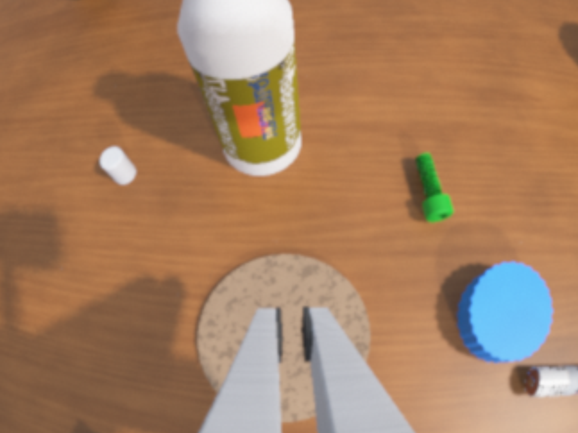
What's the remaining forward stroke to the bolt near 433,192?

11.1cm ahead.

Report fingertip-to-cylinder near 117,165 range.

The gap is 17.7cm.

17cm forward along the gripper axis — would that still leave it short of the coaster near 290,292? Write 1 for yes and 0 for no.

0

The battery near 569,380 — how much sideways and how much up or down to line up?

Move the gripper 17.4cm to the right and 7.5cm down.

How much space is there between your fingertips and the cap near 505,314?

Looks like 14.4cm.

